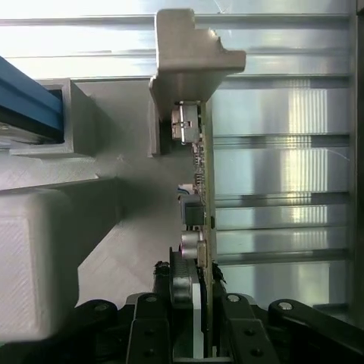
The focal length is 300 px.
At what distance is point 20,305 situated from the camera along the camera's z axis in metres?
0.054

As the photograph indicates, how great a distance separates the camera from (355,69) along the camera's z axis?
0.189 m

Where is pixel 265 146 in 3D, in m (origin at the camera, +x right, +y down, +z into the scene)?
(0.056, -0.024, 0.204)

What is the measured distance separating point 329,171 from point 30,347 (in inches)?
7.82

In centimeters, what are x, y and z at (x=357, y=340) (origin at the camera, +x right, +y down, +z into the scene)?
(4.9, 4.4, 8.3)

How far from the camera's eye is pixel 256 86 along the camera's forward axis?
202 millimetres

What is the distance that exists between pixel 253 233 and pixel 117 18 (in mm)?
170

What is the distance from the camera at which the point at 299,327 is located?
9.3 centimetres

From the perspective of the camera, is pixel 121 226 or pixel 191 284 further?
pixel 121 226

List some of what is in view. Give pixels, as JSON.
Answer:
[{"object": "metal bracket", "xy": [185, 54]}, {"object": "gpu", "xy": [201, 179]}]

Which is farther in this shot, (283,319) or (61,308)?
(283,319)

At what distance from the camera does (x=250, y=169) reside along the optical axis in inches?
8.03

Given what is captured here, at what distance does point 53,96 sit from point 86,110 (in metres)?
0.032

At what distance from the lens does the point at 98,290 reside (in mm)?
195

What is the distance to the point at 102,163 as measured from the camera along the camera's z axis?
19.3 cm

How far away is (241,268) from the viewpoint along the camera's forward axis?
0.678ft

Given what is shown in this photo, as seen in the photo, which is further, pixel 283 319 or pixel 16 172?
pixel 16 172

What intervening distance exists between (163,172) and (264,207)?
0.240 ft
